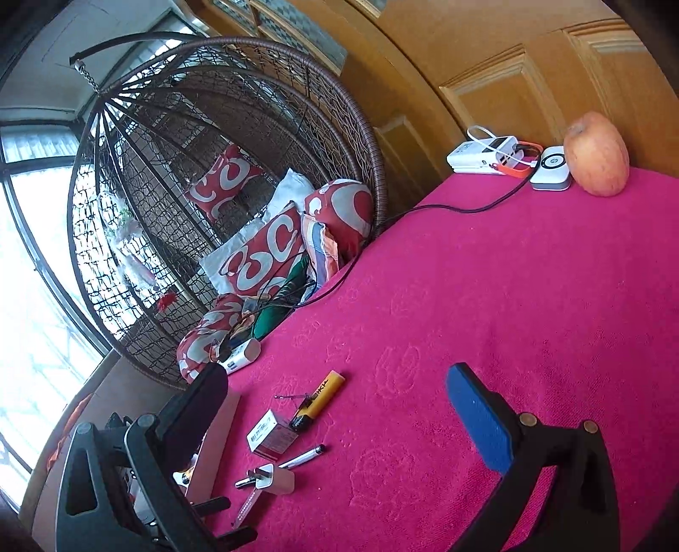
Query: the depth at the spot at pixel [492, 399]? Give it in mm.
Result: 73
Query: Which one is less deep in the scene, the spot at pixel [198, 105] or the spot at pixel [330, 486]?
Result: spot at pixel [330, 486]
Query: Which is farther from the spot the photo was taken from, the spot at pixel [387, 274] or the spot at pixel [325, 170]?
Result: spot at pixel [325, 170]
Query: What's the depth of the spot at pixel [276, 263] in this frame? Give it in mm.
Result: 895
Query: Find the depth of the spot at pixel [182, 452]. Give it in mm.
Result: 64
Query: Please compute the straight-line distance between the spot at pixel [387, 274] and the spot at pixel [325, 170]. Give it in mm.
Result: 614
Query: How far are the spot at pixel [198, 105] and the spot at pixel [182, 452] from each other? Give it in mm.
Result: 1114
